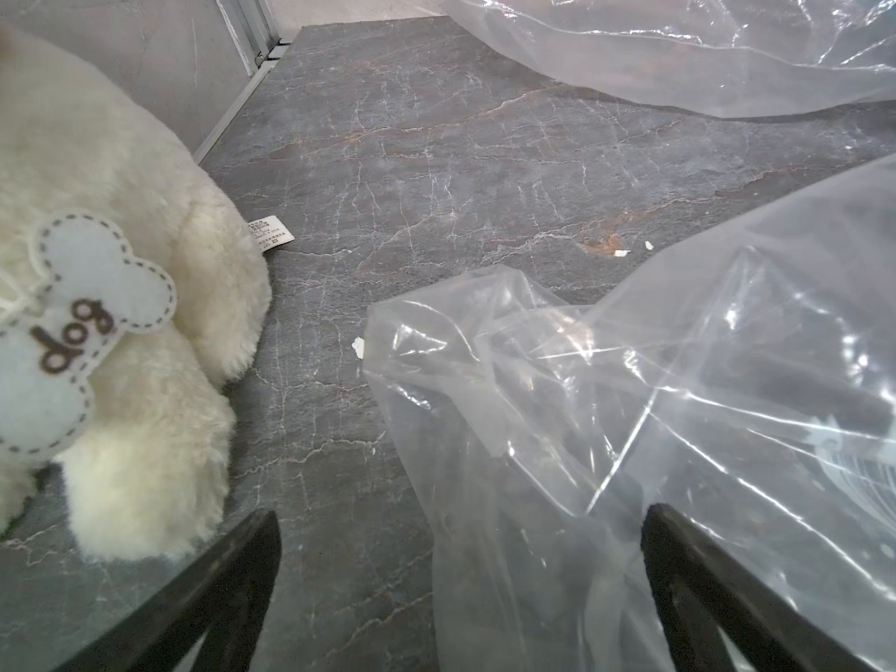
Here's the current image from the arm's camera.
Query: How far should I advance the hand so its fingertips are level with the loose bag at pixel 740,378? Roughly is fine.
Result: 56 millimetres
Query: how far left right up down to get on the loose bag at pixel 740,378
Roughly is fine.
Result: right by 107 millimetres, up by 5 millimetres
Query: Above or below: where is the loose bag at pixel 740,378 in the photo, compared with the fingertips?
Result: above
